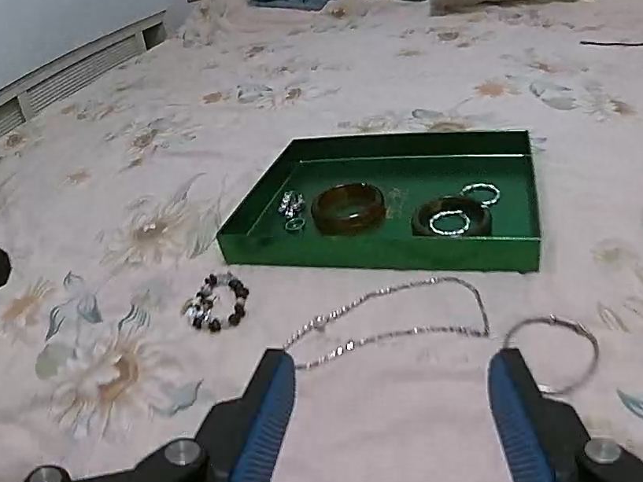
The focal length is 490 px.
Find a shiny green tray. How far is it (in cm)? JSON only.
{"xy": [414, 167], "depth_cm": 56.6}
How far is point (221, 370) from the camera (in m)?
0.343
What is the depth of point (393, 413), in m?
0.299
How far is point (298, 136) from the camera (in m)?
0.687
